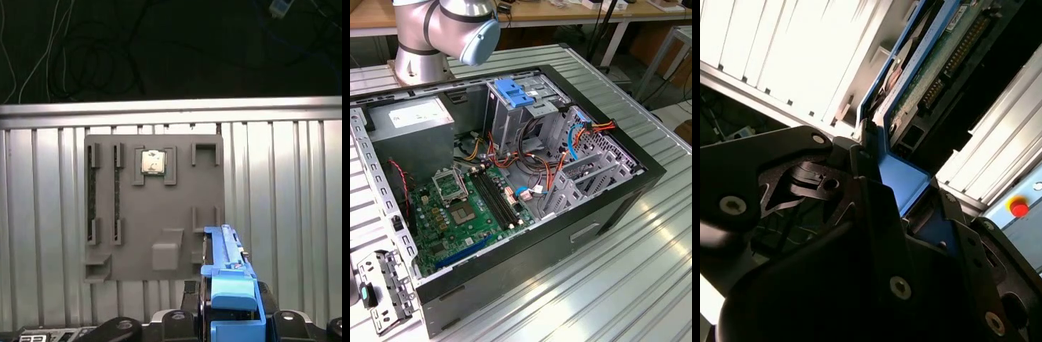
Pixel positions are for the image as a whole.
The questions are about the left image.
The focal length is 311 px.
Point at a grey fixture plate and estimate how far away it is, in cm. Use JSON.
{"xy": [154, 210], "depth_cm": 46.3}
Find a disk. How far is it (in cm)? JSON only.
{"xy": [229, 274], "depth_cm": 13.5}
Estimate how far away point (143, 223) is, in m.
0.46
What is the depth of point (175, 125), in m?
0.47
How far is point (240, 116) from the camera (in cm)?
47.8
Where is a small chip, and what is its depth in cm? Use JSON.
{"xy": [152, 162], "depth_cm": 45.1}
